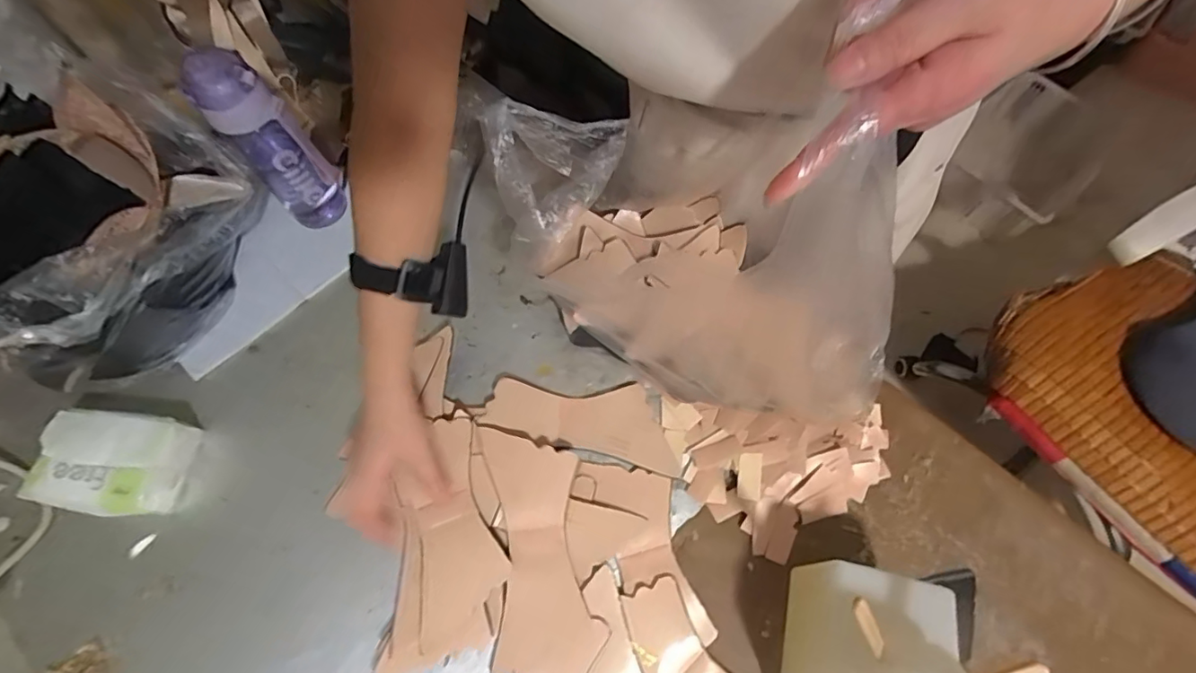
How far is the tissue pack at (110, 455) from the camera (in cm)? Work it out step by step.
Endpoints: (18, 496), (202, 432)
Physical span ≈ 19.9 cm
Apparent span = √((202 - 18)² + (496 - 432)²) = 195 px
Focal length ≈ 530 px
Distance = focal length · physical span / apparent span = 530 · 19.9 / 195 = 54.1 cm
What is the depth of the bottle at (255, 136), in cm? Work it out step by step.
Endpoints: (190, 51), (341, 217)
Physical span ≈ 25.2 cm
Apparent span = √((341 - 190)² + (217 - 51)²) = 224 px
Distance = focal length · physical span / apparent span = 530 · 25.2 / 224 = 59.6 cm
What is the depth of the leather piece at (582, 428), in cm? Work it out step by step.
Endpoints: (484, 405), (678, 459)
Physical span ≈ 22.4 cm
Apparent span = √((678 - 484)² + (459 - 405)²) = 201 px
Distance = focal length · physical span / apparent span = 530 · 22.4 / 201 = 59.1 cm
